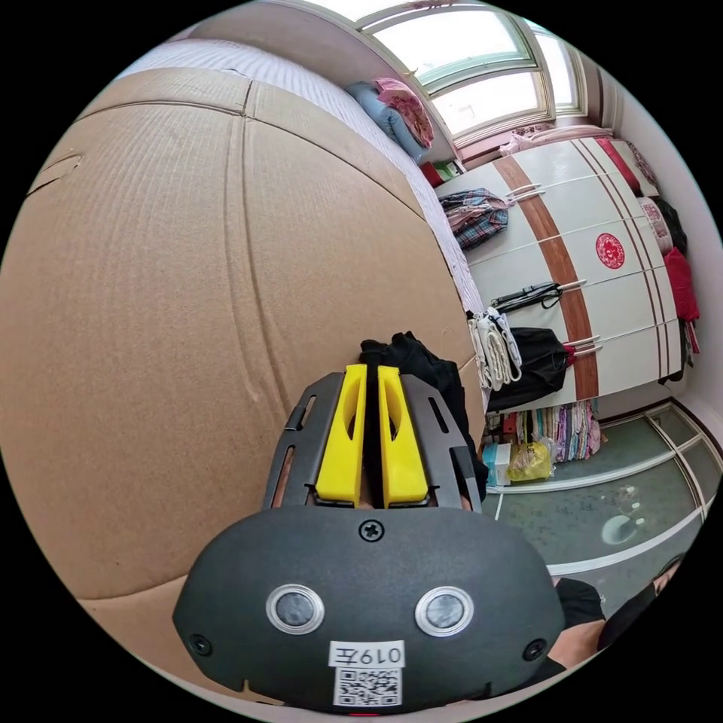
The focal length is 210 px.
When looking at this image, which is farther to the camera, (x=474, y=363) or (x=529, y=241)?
(x=529, y=241)

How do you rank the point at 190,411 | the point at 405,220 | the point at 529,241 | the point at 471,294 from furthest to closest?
the point at 529,241 > the point at 471,294 > the point at 405,220 > the point at 190,411

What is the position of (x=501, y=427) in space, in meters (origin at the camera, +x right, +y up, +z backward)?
(3.061, -1.284, -4.085)

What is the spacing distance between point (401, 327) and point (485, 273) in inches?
158.58

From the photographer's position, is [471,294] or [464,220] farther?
[464,220]

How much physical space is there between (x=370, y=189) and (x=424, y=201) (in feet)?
4.876

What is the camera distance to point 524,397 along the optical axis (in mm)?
3218

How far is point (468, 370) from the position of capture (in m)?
1.150

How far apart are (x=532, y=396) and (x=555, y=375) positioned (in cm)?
58.0

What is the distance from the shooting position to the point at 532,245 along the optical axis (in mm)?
2803

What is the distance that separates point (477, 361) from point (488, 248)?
328.8cm

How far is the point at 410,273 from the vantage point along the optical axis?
789 mm

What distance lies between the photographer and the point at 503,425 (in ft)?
13.234

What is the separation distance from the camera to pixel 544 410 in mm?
3414

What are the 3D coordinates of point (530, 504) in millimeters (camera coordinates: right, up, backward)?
(2984, -2426, -2625)

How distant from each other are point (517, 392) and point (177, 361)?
4326mm

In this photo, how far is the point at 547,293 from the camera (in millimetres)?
2839

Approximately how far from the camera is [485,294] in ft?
11.883

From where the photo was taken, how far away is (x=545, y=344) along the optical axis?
9.737 ft

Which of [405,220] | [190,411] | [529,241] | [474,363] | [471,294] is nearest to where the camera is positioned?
[190,411]

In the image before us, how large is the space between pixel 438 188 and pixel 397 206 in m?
4.218

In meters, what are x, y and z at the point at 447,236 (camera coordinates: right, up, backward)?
(0.916, 1.471, -1.975)

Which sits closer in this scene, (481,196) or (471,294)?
(471,294)
